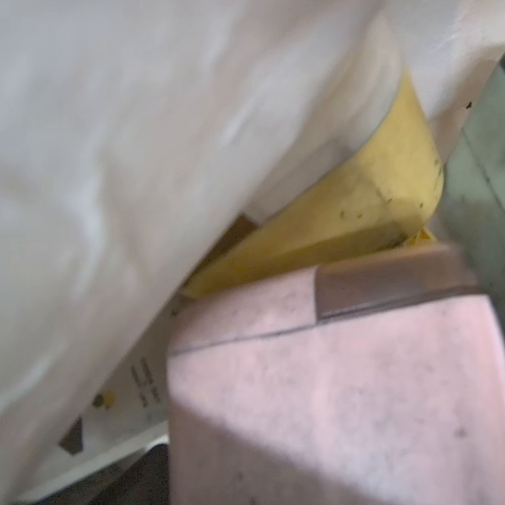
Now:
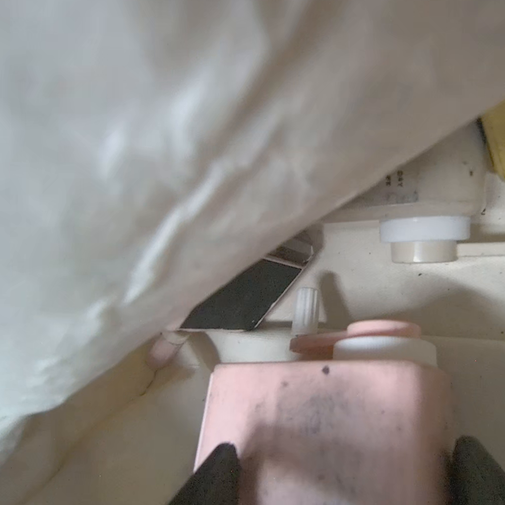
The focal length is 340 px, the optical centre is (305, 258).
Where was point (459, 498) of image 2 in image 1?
moved
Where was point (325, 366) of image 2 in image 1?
moved
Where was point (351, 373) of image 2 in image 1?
moved
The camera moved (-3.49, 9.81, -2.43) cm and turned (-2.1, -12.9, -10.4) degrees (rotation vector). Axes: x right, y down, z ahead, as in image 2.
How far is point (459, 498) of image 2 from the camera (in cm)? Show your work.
Match in image 1: it moved, so can't triangulate
Depth by eye ≈ 8.5 cm
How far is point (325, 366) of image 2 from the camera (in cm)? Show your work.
Match in image 1: it moved, so can't triangulate
Depth by eye ≈ 9.2 cm
